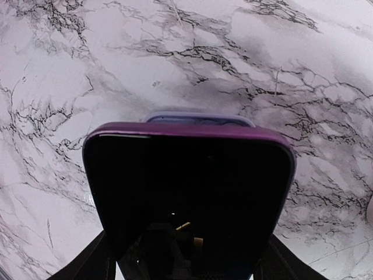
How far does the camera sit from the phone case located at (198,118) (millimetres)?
132 mm
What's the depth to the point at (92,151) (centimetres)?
6.8 cm
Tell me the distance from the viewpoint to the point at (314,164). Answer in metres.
0.120 m
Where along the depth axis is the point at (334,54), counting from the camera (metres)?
0.122 m
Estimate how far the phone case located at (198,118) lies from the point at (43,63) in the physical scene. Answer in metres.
0.157 m
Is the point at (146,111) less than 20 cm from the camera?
yes
